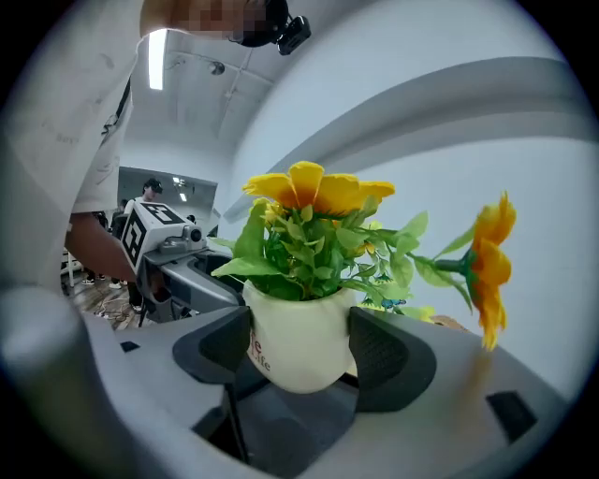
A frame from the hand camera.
1. Which of these two is further from the camera: the spot at pixel x=293, y=108, the spot at pixel x=403, y=183?
the spot at pixel x=293, y=108
2. Tell me how far into the scene the spot at pixel x=257, y=133 sits, measured from the camera. Round it. Don't use digits.
one hundred twenty-eight centimetres
3. Distance of the spot at pixel x=293, y=108 relative to the spot at pixel x=227, y=156? Round it. Don't use digits.
two hundred fifty-four centimetres
4. Hey, which is nearer the camera, the spot at pixel x=227, y=156 or the spot at pixel x=386, y=139?
the spot at pixel x=386, y=139
5. What is the distance between the camera and the spot at pixel x=359, y=123? Round it. Don't use digits.
forty-three centimetres
